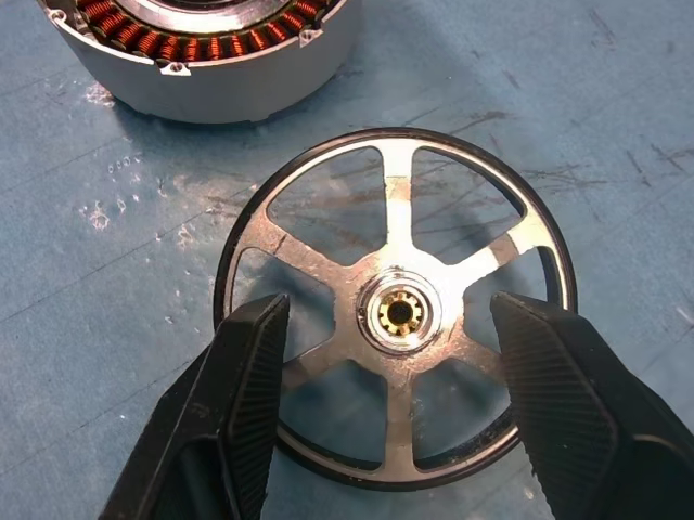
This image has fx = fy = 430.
- For this image, determine the depth of the spot at x=242, y=477. Reply in plain English.
- About 2.6 inches.
- I'd like to know which is nearer the camera: the rotor located at x=397, y=310 or the spot at x=547, y=130. Reply in plain English.
- It's the rotor located at x=397, y=310.
- How far off is the spot at x=619, y=316 from whoever took this picture? Reply in plain English.
- 5.1 inches.
